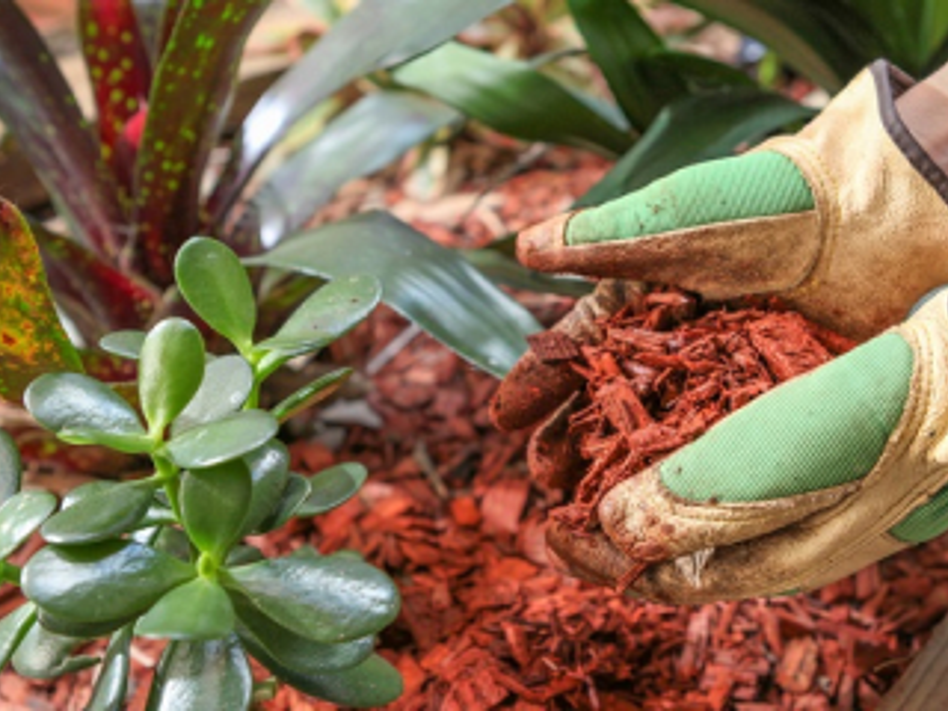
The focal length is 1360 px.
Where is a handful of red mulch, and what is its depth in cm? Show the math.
Pixel: (673, 380)
Opposite edges: (570, 436), (801, 315)
Size in pixels = sqrt((801 - 570)^2 + (436 - 315)^2) = 261 px
Real size: about 10.2 cm
Depth = focal length * real size / size in pixels = 1360 * 10.2 / 261 = 53.1 cm
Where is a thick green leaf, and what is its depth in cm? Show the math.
Pixel: (416, 285)
Opposite edges: (303, 232), (525, 342)
Size in pixels = sqrt((525 - 303)^2 + (342 - 232)^2) = 248 px
Real size: about 10.8 cm
Depth = focal length * real size / size in pixels = 1360 * 10.8 / 248 = 59.2 cm
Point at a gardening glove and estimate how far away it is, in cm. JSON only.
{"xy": [839, 460], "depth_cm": 47.3}
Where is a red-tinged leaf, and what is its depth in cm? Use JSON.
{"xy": [1, 297], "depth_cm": 49.8}
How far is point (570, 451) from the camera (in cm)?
54.6
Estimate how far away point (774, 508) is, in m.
0.471
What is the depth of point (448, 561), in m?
0.628
